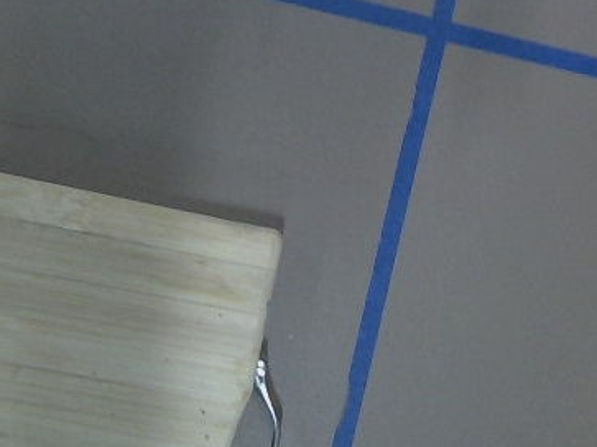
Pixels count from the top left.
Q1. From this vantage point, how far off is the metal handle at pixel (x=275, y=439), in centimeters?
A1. 39.1 cm

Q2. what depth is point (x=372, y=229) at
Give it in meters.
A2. 0.390 m

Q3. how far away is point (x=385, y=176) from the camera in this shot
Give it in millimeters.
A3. 388 mm

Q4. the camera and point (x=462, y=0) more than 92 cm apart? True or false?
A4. false

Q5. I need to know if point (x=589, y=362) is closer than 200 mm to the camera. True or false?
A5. false

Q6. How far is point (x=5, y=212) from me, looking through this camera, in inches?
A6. 14.3 in

